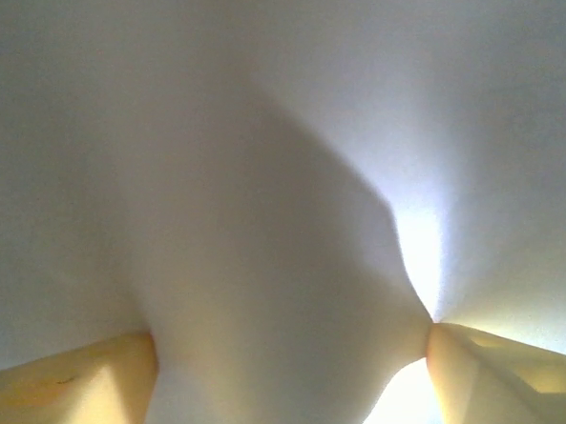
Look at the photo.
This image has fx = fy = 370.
distance camera to the spot at (168, 329) (cm)	9.0
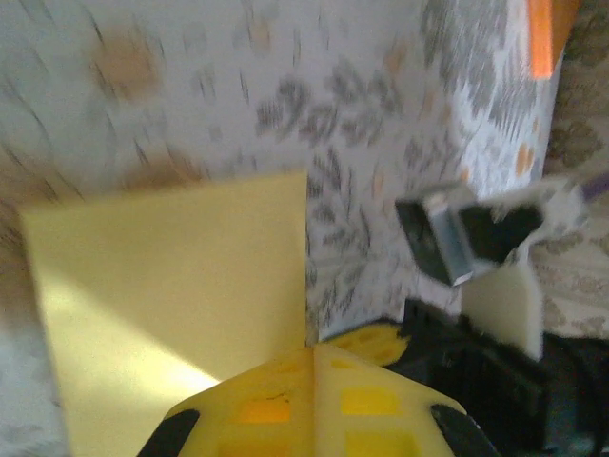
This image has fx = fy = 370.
distance camera to the spot at (167, 25) (cm)	10.3
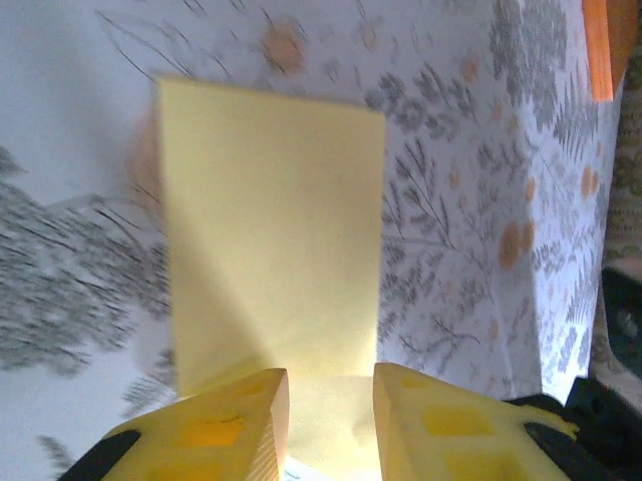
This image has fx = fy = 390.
distance camera to the spot at (595, 425) (cm)	14.7
